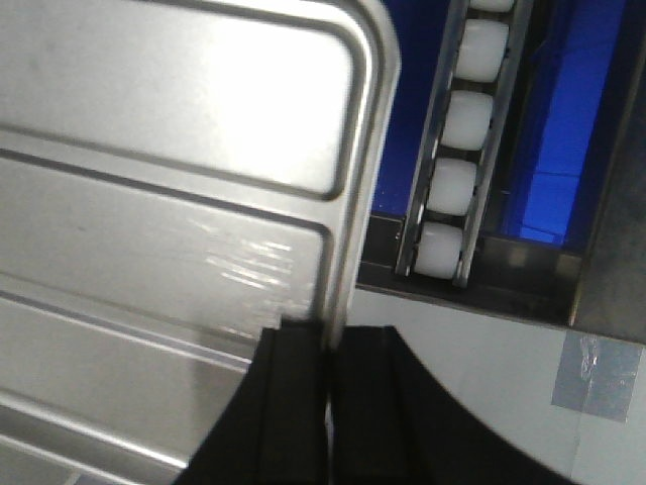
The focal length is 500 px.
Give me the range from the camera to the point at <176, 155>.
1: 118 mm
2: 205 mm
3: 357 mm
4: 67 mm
1

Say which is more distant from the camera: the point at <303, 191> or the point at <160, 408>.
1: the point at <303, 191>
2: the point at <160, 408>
2

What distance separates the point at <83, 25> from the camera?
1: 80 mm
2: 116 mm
2

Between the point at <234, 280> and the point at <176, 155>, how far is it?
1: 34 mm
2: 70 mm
1

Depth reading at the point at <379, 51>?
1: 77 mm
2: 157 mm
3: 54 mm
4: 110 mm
4

